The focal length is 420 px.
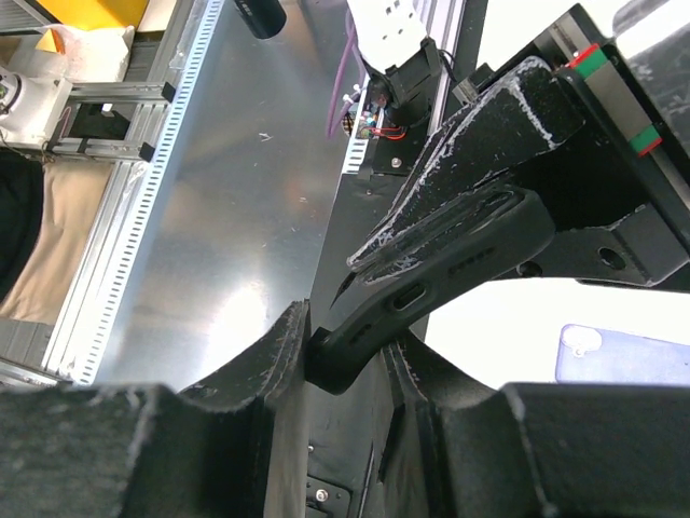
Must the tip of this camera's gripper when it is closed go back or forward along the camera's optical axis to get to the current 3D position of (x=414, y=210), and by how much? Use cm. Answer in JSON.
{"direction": "back", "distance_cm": 2.2}

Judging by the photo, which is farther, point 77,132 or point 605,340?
point 77,132

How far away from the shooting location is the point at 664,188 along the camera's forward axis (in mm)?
112

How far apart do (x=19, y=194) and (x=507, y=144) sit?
960 mm

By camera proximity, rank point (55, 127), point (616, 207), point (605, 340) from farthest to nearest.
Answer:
point (55, 127) → point (605, 340) → point (616, 207)

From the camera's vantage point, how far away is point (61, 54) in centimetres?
195.0

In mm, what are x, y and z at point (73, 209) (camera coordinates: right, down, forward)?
(-504, -96, 767)

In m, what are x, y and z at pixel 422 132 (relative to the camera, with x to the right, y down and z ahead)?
(0.103, -0.179, 0.576)

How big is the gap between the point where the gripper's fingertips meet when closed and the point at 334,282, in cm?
42.0

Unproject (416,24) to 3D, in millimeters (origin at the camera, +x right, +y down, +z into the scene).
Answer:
(75, -255, 447)

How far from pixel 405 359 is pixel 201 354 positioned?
0.571 meters

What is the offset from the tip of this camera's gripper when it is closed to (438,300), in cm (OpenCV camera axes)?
(2.7, -0.7, -3.3)

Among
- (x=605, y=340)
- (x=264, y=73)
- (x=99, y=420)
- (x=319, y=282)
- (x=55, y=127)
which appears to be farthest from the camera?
(x=55, y=127)

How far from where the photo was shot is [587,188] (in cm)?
12.0

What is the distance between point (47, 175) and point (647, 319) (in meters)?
1.009

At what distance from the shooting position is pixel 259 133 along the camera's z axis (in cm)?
67.5

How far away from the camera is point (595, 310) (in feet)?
1.522

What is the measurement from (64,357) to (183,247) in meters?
0.270

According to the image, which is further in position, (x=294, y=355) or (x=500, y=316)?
(x=500, y=316)

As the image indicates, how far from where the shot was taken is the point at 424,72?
19.03 inches

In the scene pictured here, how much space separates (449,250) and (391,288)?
18 millimetres

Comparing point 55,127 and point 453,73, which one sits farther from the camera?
point 55,127

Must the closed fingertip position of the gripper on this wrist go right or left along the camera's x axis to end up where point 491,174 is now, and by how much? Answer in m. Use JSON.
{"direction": "right", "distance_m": 0.044}

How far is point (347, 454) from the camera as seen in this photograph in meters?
0.506

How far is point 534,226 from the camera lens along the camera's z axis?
106 mm

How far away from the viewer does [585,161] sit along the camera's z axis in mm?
115

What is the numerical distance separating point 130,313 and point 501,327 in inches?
21.73
